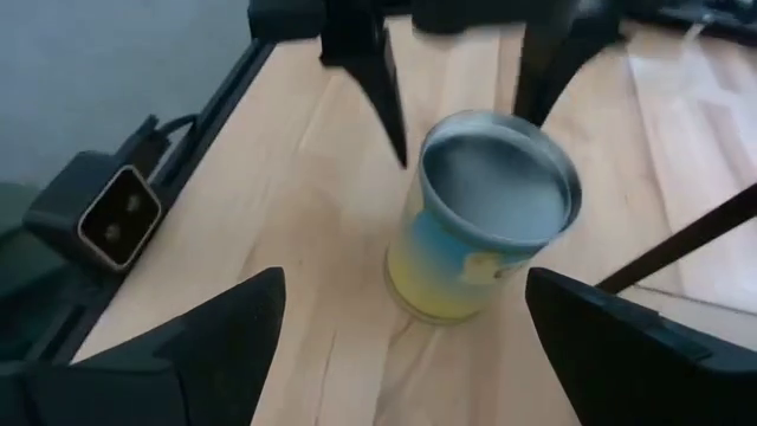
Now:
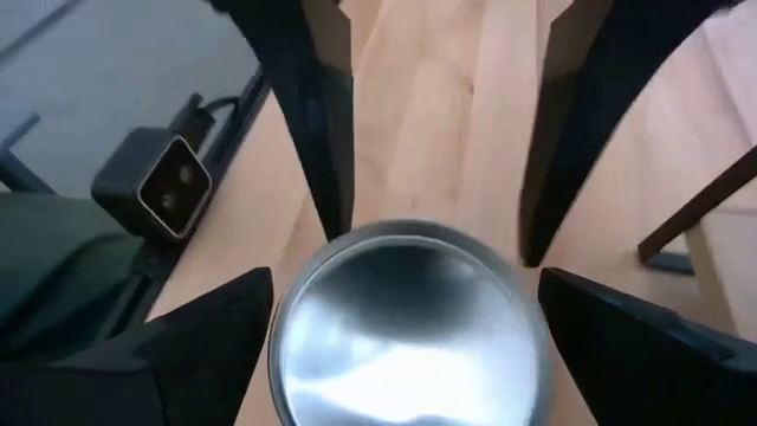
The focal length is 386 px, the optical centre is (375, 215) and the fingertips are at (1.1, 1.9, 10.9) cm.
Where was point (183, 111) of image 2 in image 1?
[134, 137]
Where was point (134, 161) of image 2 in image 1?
[75, 191]
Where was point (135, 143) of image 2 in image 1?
[79, 170]
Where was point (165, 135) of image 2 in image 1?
[112, 164]
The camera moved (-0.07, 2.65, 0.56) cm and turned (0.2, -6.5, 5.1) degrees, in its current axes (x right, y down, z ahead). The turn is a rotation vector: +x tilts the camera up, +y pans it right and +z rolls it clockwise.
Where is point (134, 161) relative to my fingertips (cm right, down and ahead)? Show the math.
Same point in image 1: (75, 191)
Lens distortion: small
Without the rotation = (75, 191) rotated by (-0.2, 6.5, -5.1) degrees = (139, 217)
Shift in y = 217 - 161 = 56 px
Pixels from centre = 217 - 215 = 2 px
Depth = (focal length * move down - pixels from centre * move ahead) / shift = (386 * 2.65 - 2 * 0.56) / 56 = (1022.9 - 1.12) / 56 = 1021.78 / 56 = 18.2 cm
Right of the camera = (x - centre x) * depth / focal length = (134 - 375) * 18.2 / 386 = -11.4 cm
Down from the camera = (y - centre y) * depth / focal length = (161 - 215) * 18.2 / 386 = -2.5 cm
From the fingertips = (right, down, depth) - fingertips = (-11.4, -2.5, 18.2) - (1.1, 1.9, 10.9) = (-12.5, -4.4, 7.3) cm
Between the fingers? no
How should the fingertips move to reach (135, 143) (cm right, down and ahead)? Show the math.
Same point in image 1: (79, 170)
Lens distortion: small
Without the rotation = (79, 170) rotated by (-0.2, 6.5, -5.1) degrees = (141, 197)
Shift in y = 197 - 143 = 54 px
Pixels from centre = 197 - 215 = -18 px
Depth = (focal length * move down - pixels from centre * move ahead) / shift = (386 * 2.65 - (-18) * 0.56) / 54 = (1022.9 - (-10.08)) / 54 = 1032.98 / 54 = 19.1 cm
Right of the camera = (x - centre x) * depth / focal length = (135 - 375) * 19.1 / 386 = -11.9 cm
Down from the camera = (y - centre y) * depth / focal length = (143 - 215) * 19.1 / 386 = -3.6 cm
From the fingertips = (right, down, depth) - fingertips = (-11.9, -3.6, 19.1) - (1.1, 1.9, 10.9) = (-13.0, -5.5, 8.2) cm
Between the fingers? no
